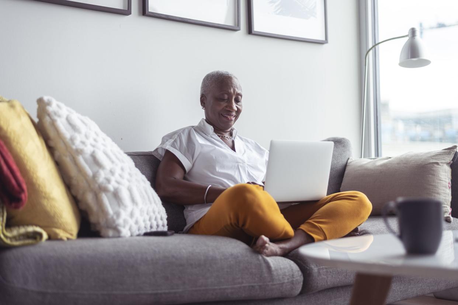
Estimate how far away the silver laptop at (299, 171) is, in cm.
181.8
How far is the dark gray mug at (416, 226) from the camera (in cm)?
98.4
